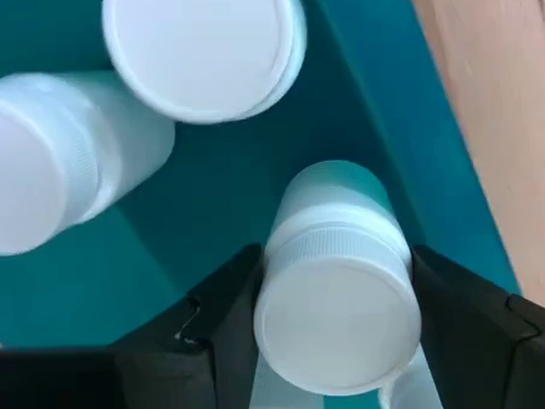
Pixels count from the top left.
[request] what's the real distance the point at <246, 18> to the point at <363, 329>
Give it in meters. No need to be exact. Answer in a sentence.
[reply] The actual distance between the point at <246, 18> and the point at <363, 329> is close to 0.06 meters.
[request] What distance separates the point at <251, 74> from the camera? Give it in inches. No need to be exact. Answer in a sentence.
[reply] The point at <251, 74> lies at roughly 3 inches from the camera.
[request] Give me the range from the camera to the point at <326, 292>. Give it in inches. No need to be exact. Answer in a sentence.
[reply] Relative to the camera, the point at <326, 292> sits at a depth of 3 inches.
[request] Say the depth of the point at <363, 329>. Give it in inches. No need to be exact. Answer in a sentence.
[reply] Relative to the camera, the point at <363, 329> sits at a depth of 3 inches.
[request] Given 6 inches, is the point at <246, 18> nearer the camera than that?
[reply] Yes
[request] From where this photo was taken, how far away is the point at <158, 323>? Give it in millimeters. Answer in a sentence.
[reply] The range from the camera to the point at <158, 323> is 66 millimeters.
